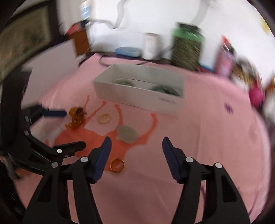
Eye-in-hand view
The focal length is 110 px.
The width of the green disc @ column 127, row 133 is 0.037 meters.
